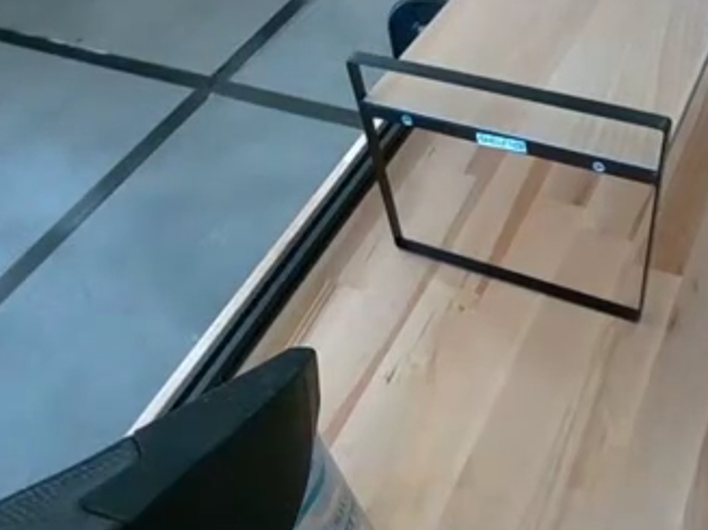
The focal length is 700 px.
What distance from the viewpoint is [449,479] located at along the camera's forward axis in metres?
0.437

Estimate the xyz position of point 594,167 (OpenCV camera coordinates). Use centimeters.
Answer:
(13.9, -5.7, 38.9)

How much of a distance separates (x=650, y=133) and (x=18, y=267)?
6.221 ft

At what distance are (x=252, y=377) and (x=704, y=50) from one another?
1.419 ft

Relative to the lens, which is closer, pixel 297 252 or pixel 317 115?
pixel 297 252

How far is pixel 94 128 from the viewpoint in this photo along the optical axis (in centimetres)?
233.0

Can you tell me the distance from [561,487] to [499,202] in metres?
0.250

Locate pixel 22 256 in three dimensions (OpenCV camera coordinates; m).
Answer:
(-0.847, -0.023, 2.009)

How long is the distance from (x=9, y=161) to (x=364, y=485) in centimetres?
216.1

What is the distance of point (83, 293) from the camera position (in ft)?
6.131

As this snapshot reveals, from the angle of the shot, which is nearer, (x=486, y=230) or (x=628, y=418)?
(x=628, y=418)

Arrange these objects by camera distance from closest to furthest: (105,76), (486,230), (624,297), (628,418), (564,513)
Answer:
(564,513)
(628,418)
(624,297)
(486,230)
(105,76)

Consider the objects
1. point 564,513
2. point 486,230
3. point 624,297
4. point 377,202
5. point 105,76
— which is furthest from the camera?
point 105,76

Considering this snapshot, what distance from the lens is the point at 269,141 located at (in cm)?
210.9

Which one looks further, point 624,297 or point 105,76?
point 105,76

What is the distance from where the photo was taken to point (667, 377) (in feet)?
1.448

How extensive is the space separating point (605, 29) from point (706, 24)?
0.068 meters

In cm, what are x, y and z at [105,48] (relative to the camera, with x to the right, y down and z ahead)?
(-85.1, -76.0, 263.9)

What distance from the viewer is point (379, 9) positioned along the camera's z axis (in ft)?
8.121

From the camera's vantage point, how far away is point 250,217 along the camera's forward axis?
1916 mm

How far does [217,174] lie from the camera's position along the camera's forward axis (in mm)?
2060

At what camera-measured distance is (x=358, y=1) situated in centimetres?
253.6

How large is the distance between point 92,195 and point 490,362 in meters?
1.840
